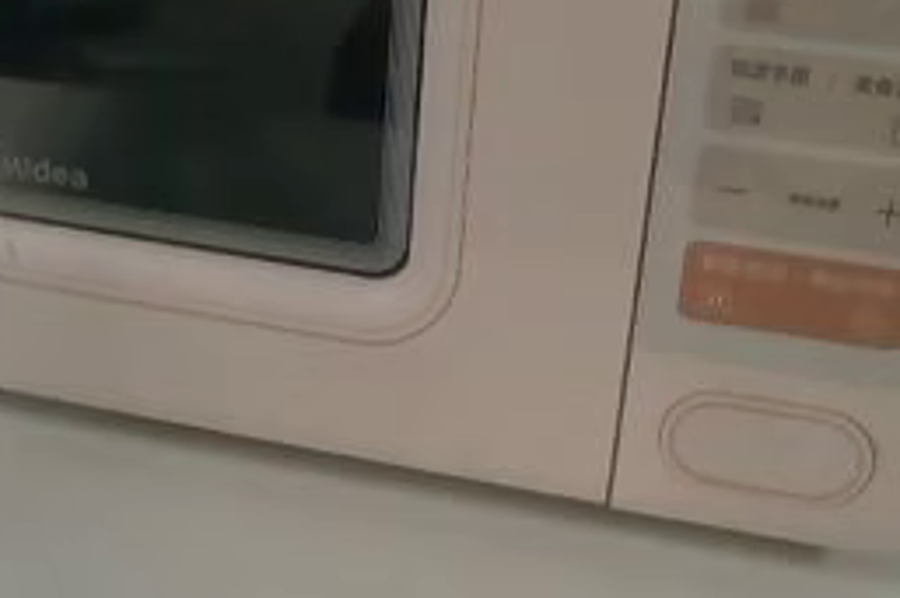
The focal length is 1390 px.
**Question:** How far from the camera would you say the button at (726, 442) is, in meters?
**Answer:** Its depth is about 0.375 m.

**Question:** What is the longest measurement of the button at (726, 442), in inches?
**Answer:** I'd say 2.2 in.

